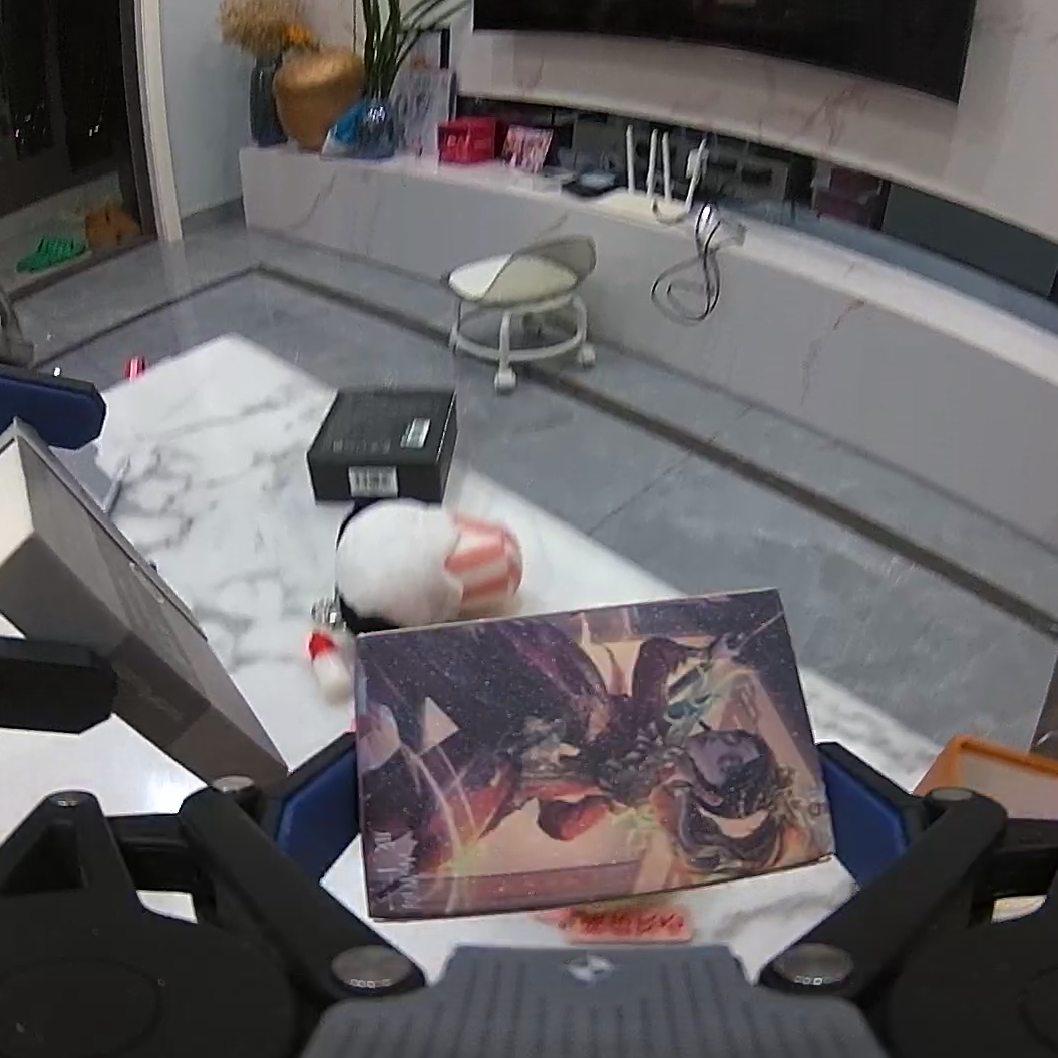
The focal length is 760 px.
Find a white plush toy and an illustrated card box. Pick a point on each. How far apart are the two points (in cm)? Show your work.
White plush toy: pixel (408, 564), depth ≈ 42.2 cm
Illustrated card box: pixel (594, 749), depth ≈ 11.7 cm
Offset in the image plane ≈ 11.1 cm
Depth offset = 42.2 - 11.7 = 30.5 cm
Distance = √(offset in the image plane² + depth offset²) = √(11.1² + 30.5²) = 32.5 cm
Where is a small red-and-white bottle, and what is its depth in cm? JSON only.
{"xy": [328, 664], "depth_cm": 42.2}
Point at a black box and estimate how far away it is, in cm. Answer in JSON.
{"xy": [383, 443], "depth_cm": 54.3}
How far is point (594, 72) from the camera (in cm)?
156.8
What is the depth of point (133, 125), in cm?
203.0
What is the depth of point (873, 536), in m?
1.232
